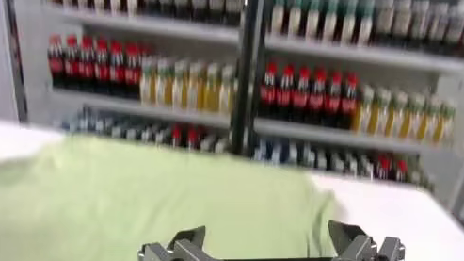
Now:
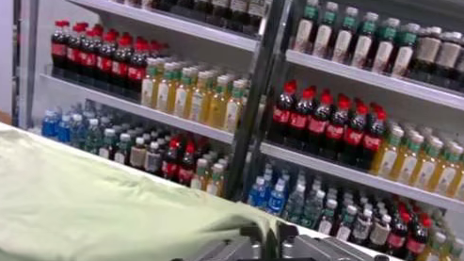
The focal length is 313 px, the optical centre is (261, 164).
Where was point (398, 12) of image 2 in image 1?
out of view
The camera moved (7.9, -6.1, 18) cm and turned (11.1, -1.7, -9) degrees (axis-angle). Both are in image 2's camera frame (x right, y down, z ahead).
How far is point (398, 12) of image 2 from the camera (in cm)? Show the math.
In image 1: out of view, so can't triangulate
Depth by eye: about 127.9 cm
